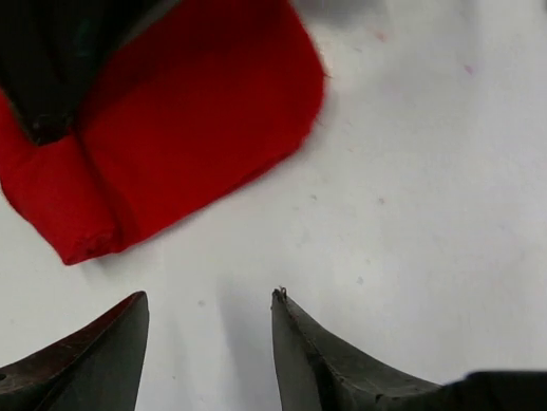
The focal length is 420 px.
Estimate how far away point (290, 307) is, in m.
0.125
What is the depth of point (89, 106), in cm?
19.6
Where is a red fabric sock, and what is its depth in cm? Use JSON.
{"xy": [210, 97], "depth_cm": 19.0}
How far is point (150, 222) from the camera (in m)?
0.205
